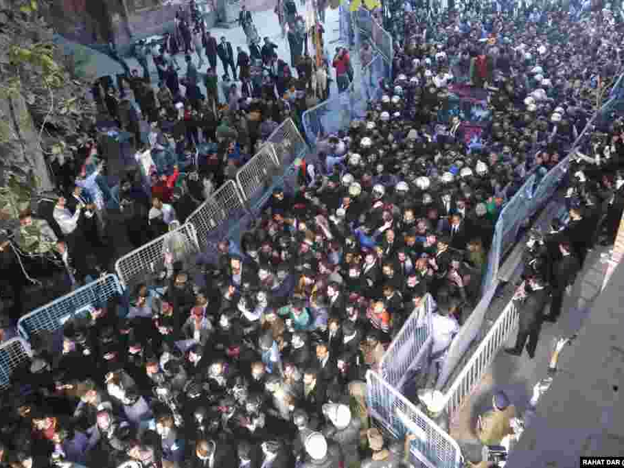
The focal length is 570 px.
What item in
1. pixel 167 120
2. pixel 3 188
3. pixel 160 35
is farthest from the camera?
pixel 160 35

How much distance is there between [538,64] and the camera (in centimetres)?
1697

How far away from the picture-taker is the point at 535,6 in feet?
73.6

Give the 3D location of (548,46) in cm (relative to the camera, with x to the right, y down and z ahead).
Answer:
(751, -595, 1820)

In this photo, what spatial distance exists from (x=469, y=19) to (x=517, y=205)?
14.4 meters

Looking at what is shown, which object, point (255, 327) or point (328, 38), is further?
point (328, 38)

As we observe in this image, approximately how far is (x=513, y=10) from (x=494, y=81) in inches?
314

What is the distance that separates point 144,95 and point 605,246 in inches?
449

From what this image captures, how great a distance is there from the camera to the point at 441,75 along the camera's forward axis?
16.3 meters

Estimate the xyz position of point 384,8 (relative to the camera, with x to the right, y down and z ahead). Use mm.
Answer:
(3041, -9520, 24146)

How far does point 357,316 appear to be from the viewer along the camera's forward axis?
7.62m

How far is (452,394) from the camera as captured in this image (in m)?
6.93

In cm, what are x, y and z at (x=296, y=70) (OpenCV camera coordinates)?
(-55, -569, 1984)

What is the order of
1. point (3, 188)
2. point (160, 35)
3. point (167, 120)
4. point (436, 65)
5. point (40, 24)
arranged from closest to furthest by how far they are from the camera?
point (3, 188)
point (40, 24)
point (167, 120)
point (436, 65)
point (160, 35)

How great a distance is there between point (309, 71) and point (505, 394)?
1258 cm

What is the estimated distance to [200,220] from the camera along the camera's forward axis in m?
10.3

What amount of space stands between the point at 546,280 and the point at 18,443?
23.2 feet

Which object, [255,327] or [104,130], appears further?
[104,130]

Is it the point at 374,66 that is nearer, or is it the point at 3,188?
the point at 3,188

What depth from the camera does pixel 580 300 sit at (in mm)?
9253

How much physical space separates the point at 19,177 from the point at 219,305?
10.5 ft

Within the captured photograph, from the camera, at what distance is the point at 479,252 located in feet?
29.3

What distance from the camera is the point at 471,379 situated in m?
7.47
